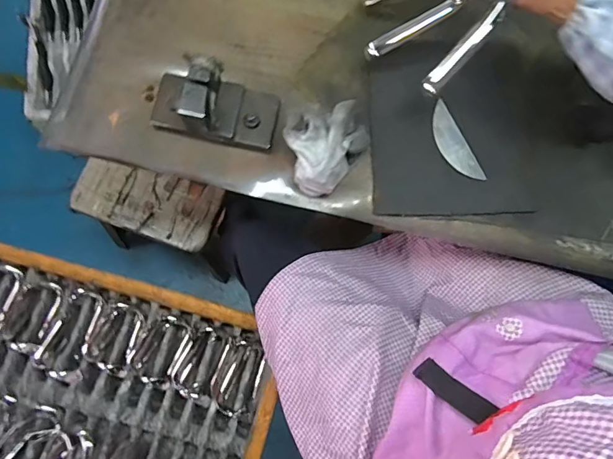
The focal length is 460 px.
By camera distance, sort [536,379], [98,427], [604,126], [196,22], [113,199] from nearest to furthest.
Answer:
1. [536,379]
2. [604,126]
3. [196,22]
4. [98,427]
5. [113,199]

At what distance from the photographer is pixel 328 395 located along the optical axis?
0.539 metres

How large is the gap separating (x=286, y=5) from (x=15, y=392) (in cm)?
68.0

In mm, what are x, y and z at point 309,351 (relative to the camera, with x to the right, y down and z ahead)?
(3, 150, 565)

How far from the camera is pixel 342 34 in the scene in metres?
0.557

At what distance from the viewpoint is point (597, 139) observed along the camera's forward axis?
502 millimetres

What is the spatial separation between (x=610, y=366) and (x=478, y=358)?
0.115 m

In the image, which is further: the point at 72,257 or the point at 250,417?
the point at 72,257

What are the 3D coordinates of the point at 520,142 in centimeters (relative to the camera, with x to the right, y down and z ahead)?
(24.6, -10.0, 52.9)

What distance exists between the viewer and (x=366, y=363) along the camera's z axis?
0.527 m

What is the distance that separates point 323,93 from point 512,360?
34.3 centimetres

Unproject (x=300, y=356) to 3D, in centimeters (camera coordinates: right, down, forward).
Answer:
(-0.7, 15.7, 56.9)

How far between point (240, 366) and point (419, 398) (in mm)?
344

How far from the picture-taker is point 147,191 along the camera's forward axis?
92.2cm

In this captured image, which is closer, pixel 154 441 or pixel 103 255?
pixel 154 441

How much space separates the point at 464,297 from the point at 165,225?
0.579 metres

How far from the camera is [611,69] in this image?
37.4cm

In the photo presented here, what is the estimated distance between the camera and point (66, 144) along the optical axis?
1.677 feet

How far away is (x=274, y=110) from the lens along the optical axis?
0.507 metres

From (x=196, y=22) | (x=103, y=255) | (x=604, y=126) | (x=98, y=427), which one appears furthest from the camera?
(x=103, y=255)

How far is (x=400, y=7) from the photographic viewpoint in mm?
555

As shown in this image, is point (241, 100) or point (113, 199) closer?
point (241, 100)

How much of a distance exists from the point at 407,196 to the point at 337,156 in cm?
10.3
